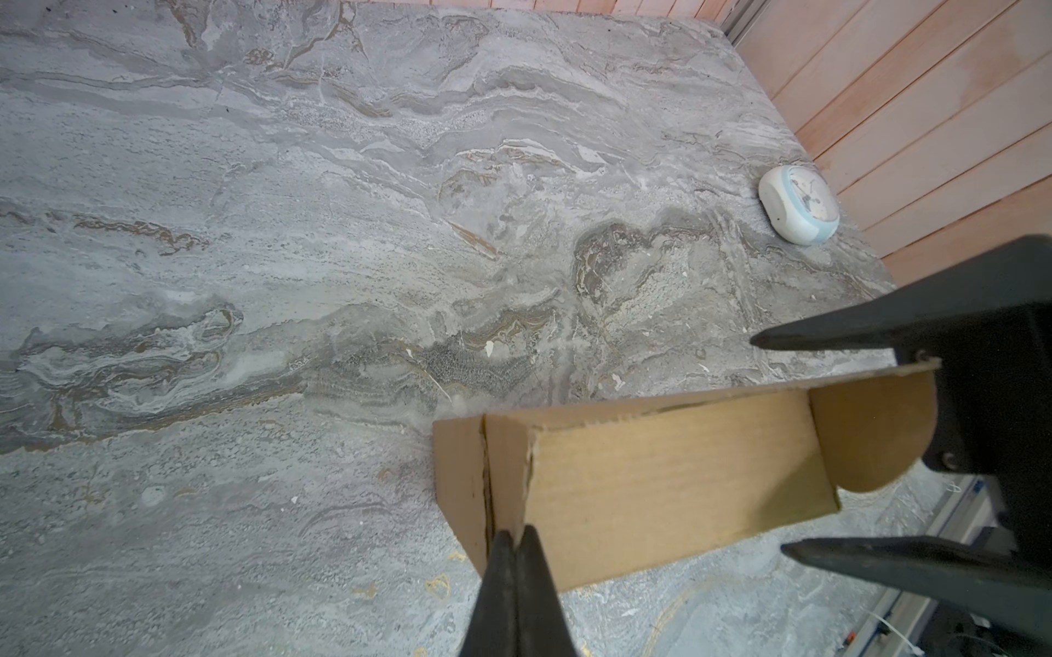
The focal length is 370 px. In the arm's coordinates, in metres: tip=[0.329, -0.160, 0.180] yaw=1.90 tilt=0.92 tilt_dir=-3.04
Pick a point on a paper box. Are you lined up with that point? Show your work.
Paper box: pixel (656, 483)
Spot straight below the gripper: (436, 529)
Offset right in the image ≈ 0.057 m
Offset up in the image ≈ 0.018 m
Image right, in the arm's axes = (cos(yaw), sin(yaw)) = (cos(1.90), sin(1.90)) = (-0.323, 0.946)
Image up, in the arm's axes = (-sin(yaw), cos(yaw)) = (-0.946, -0.323)
Move = offset right * image right + offset up * image up = 0.057 * (-0.323, 0.946) + 0.018 * (-0.946, -0.323) = (-0.035, 0.048) m
New position = tip + move = (0.329, -0.160) + (-0.035, 0.048) = (0.294, -0.112) m
Distance to move = sqrt((-0.035)^2 + 0.048^2) = 0.059 m
Lined up (within 0.02 m)? 0.059 >= 0.02, so no
